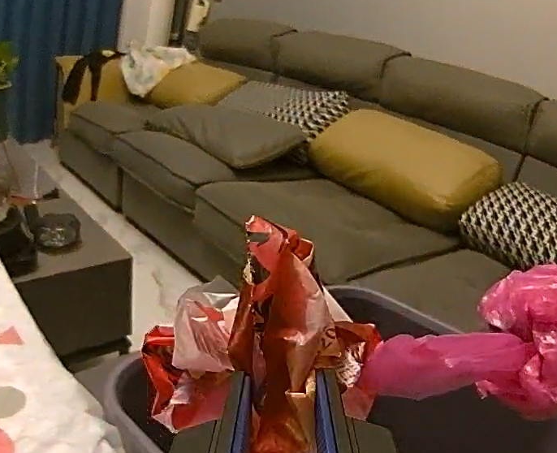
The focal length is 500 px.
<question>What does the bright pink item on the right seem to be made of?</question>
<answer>It seems to be made of thin plastic film.</answer>
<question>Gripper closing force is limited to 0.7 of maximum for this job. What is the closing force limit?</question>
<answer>0.7 of maximum</answer>
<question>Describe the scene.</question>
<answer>A gripper holds a crumpled, shiny wrapper over a dark container in what looks like a living room. Behind it is a long sofa with several cushions, and a low dark table stands to the left. A blue curtain hangs in the far corner.</answer>
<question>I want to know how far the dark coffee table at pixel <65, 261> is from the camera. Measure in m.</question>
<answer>0.93</answer>
